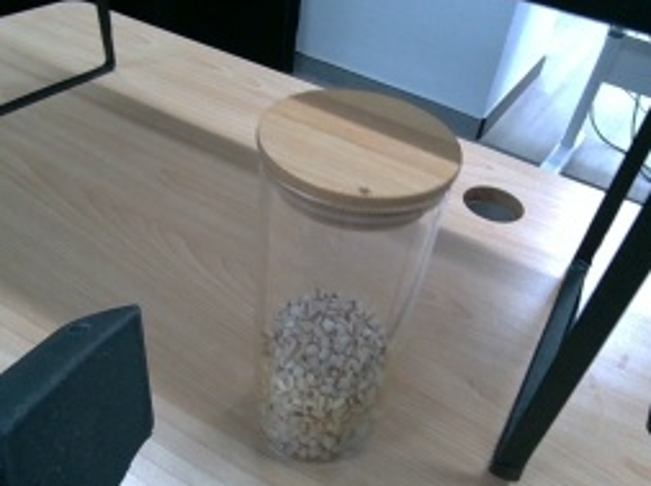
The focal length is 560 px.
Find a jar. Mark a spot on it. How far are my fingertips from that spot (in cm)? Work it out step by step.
Where the fingertips would meet: at (392, 330), depth ≈ 11.2 cm
Jar: at (358, 155), depth ≈ 17.6 cm
Forward = object depth - fingertip depth = 17.6 - 11.2 = 6.4 cm
Right of the fingertips ≈ -0.6 cm
Down from the fingertips ≈ -5.1 cm
Distance = √(forward² + right² + down²) = √(6.4² + (-0.6)² + (-5.1)²) = 8.2 cm
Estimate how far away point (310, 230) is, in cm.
17.4
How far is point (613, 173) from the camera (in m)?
1.767
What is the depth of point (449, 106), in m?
1.803
